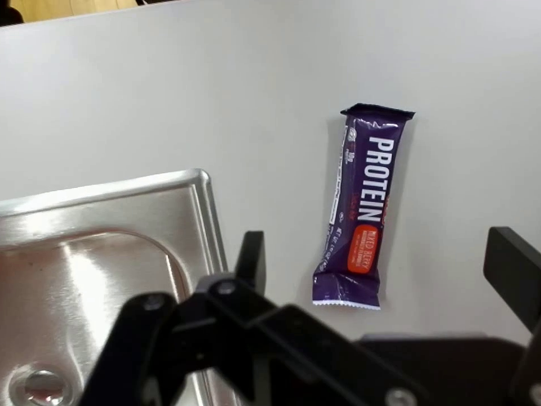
Is it more than 160 millimetres from the camera to the spot at pixel [3, 331]?
A: Yes
B: No
=> A
The spot at pixel [335, 33] to the spot at pixel [200, 197], how far?
A: 73 millimetres
B: 143 millimetres
C: 283 millimetres
D: 37 millimetres
=> B
What distance separates the spot at pixel [289, 155] from the spot at pixel [430, 327]?
A: 176 millimetres
B: 88 millimetres
=> A
I want to know how far the spot at pixel [62, 221] is from the camera.
A: 572 millimetres
B: 297 millimetres
=> B
please estimate depth for the spot at pixel [430, 327]
A: 1516 millimetres
B: 696 millimetres
C: 319 millimetres
D: 147 millimetres
=> C
How far does the camera sit from the spot at pixel [371, 342]?
A: 95 millimetres
B: 44 millimetres
C: 206 millimetres
=> A
